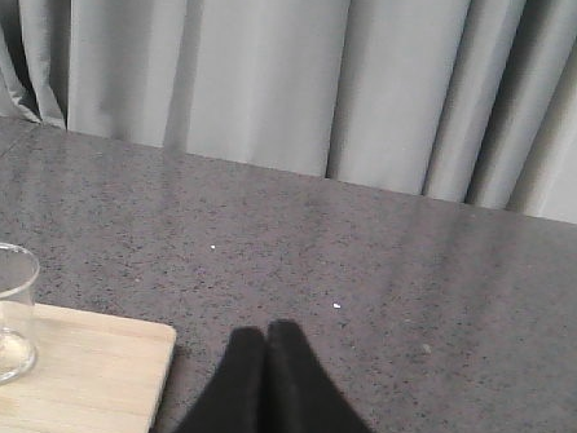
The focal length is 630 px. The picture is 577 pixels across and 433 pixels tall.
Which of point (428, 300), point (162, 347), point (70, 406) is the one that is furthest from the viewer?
point (428, 300)

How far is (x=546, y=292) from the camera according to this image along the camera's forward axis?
56.7cm

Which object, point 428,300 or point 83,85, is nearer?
point 428,300

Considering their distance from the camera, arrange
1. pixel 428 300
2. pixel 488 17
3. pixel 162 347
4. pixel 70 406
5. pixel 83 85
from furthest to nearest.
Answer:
pixel 83 85, pixel 488 17, pixel 428 300, pixel 162 347, pixel 70 406

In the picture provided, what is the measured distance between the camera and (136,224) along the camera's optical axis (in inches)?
21.44

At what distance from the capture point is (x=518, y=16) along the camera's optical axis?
24.66 inches

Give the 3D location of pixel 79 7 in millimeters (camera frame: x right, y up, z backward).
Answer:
(-208, 209, -623)

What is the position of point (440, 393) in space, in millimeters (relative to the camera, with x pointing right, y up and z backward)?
(100, -116, -424)

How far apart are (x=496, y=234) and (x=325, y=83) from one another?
9.22 inches

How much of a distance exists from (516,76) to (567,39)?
5.7 cm

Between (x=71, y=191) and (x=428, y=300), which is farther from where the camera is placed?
(x=71, y=191)

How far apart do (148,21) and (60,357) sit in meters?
0.42

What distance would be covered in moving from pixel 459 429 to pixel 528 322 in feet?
0.51

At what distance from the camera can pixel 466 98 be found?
66.1cm

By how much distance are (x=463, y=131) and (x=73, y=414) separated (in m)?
0.50

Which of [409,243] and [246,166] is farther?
[246,166]

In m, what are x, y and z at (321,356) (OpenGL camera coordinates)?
(0.022, -0.095, -0.436)

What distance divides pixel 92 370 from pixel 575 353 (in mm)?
354

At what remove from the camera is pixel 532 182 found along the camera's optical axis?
712mm

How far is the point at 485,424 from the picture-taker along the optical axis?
0.41 metres

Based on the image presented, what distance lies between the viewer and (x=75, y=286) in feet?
1.49

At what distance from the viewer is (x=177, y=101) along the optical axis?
70.0 centimetres

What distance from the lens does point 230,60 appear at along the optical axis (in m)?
0.68
